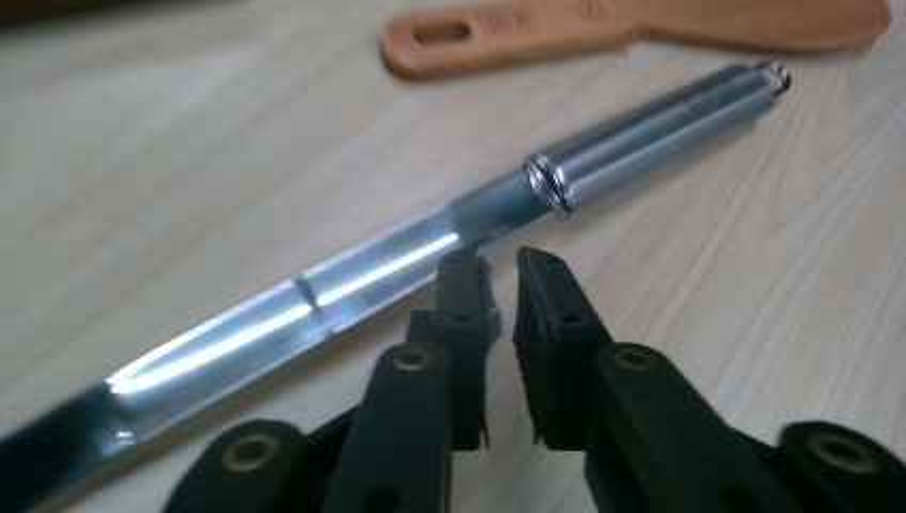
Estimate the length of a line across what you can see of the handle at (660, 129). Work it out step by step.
Actual span ≈ 1.9 cm
Edge pixels: (648, 105), (674, 156)
Apparent span = √((674 - 648)² + (156 - 105)²) = 57 px
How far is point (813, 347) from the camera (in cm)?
14.1
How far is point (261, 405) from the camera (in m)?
0.094
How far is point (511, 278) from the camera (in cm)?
12.1
